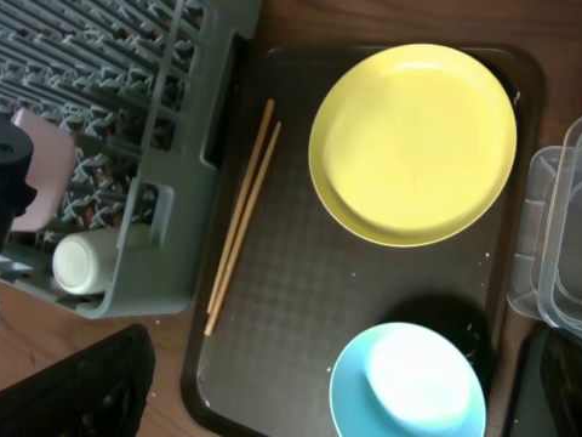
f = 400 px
Operator: how should u move the fingers to reach the light blue bowl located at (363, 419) (side, height, depth)
1. 17 mm to the right, then 229 mm up, then 164 mm forward
2. 17 mm to the right, then 229 mm down, then 164 mm forward
Robot: 2.
Operator: Give the along-axis distance from the fingertip plane to the thin wooden chopstick located at (274, 138).
1. 344 mm
2. 103 mm
3. 56 mm
4. 188 mm
Robot: 1.
Operator: In the photo, does the thin wooden chopstick located at (274, 138) appear to the left of the hand?
1. Yes
2. No
Robot: 1.
